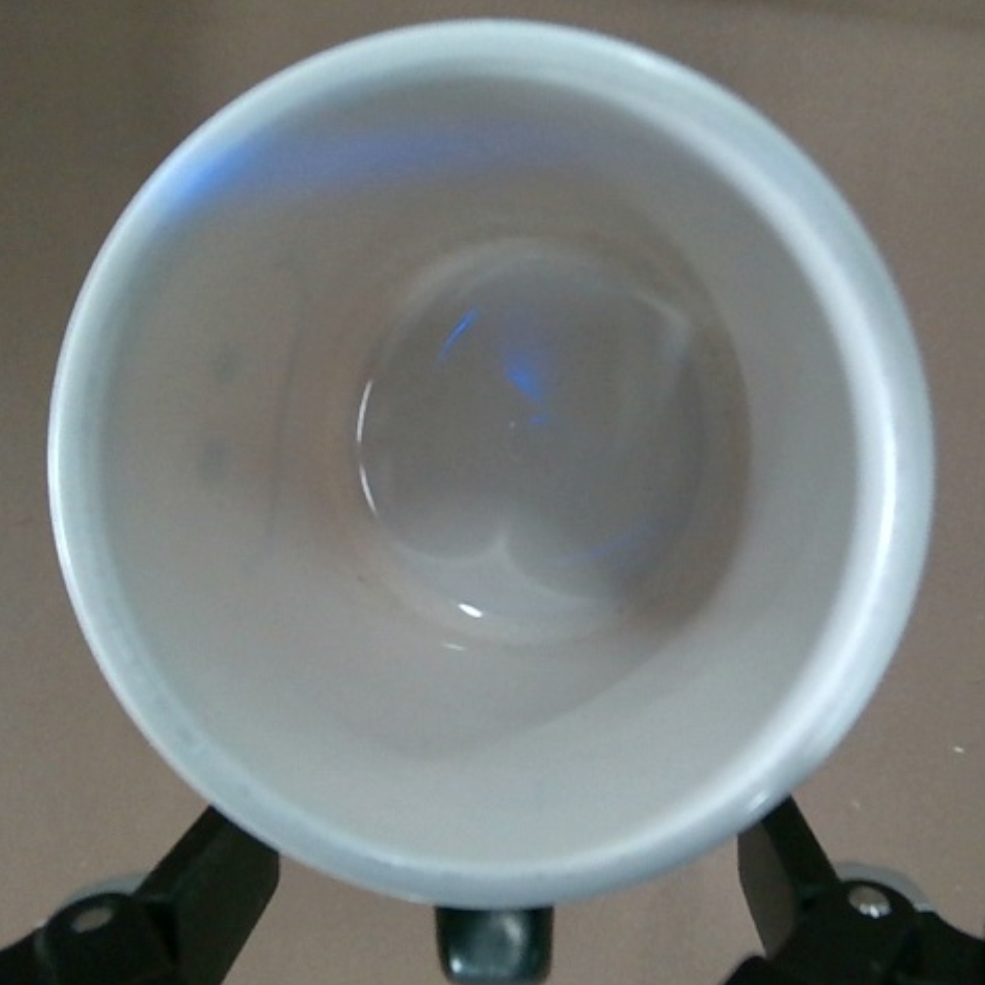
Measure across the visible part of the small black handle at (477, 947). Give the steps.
Physical size ≈ 1.6 cm
Endpoints: (436, 947), (550, 949)
Size in the image = √((550 - 436)² + (949 - 947)²) = 114 px
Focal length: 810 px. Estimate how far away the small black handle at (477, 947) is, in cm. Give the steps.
Depth = focal length × physical size / size in the image = 810 × 1.6 / 114 = 11.4 cm
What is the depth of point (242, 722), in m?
0.096
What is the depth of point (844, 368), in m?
0.090
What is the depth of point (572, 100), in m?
0.089
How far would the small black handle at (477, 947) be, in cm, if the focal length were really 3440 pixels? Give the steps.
Depth = focal length × physical size / size in the image = 3440 × 1.6 / 114 = 48.3 cm
